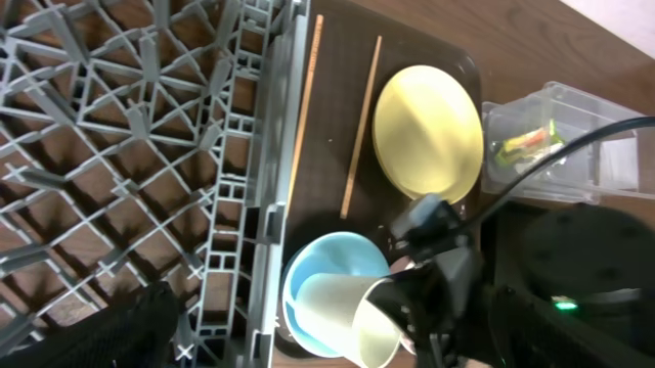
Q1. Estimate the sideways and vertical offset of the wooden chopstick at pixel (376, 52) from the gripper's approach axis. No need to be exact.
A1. 6 cm to the right; 4 cm up

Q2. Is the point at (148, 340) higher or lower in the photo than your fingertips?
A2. lower

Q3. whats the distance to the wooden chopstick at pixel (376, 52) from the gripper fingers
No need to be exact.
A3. 39 cm

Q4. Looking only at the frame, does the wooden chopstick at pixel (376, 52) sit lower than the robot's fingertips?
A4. no

